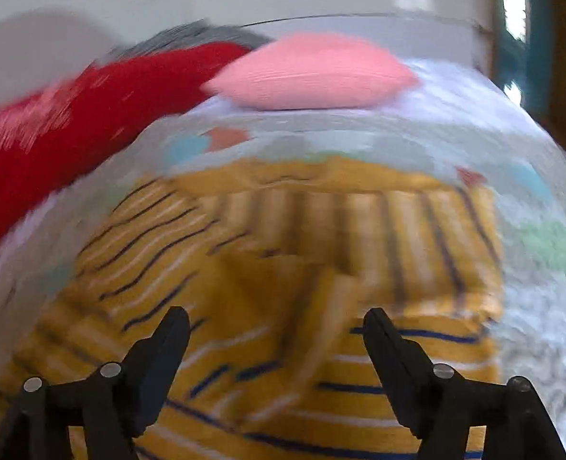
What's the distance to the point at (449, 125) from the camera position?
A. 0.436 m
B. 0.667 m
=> A
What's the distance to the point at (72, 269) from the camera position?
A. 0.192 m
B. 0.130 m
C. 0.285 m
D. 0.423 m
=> C
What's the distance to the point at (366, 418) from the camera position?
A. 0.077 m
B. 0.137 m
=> B
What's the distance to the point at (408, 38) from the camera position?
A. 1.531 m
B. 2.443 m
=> A
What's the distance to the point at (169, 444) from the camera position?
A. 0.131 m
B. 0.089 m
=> A
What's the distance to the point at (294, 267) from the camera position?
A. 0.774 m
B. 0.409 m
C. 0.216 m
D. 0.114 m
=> C
